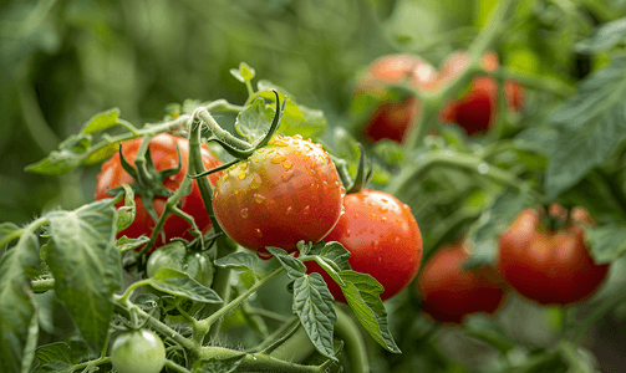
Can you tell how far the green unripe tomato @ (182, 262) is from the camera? 45.1 cm from the camera.
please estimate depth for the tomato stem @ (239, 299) 41.9 cm from the camera.
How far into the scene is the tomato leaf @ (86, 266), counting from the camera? It's roughly 37.2 cm from the lens.
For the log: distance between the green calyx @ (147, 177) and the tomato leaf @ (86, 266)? I get 12.3 cm.
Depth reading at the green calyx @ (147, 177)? Somewhere near 48.8 cm.
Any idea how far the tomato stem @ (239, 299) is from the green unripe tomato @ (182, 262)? Somewhere around 4.8 cm.
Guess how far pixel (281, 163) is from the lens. Looks like 43.7 cm.
